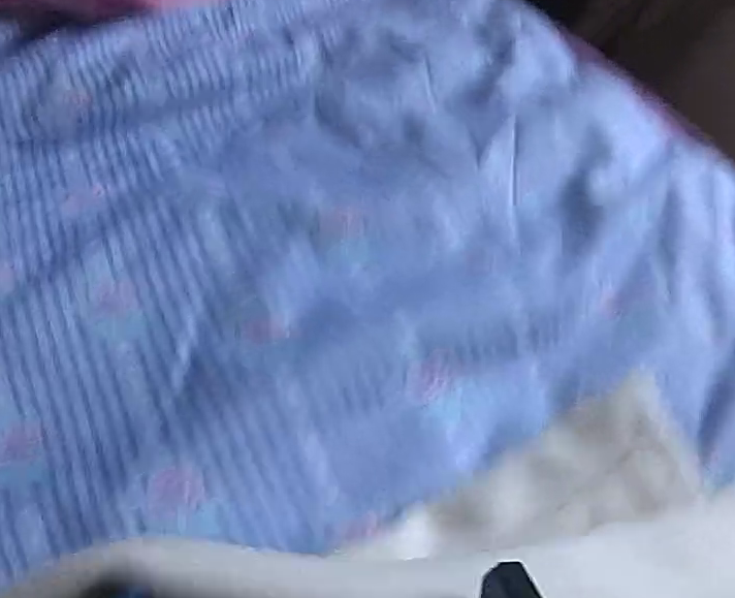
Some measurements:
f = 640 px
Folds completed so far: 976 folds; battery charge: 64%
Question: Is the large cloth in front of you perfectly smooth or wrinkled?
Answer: The cloth is wrinkled, with creases towards the upper right.

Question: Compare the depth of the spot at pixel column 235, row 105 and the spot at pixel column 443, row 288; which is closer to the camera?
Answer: the spot at pixel column 443, row 288

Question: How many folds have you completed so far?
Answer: You have completed 976 folds so far.

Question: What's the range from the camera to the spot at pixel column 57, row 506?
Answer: 0.190 m

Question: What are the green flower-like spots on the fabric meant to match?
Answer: The spots are pink, not green.

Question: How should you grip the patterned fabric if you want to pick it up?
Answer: Pinch a fold gently and lift slowly.

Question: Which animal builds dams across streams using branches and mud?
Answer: A beaver.

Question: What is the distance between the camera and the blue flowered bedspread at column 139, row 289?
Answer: 0.248 m

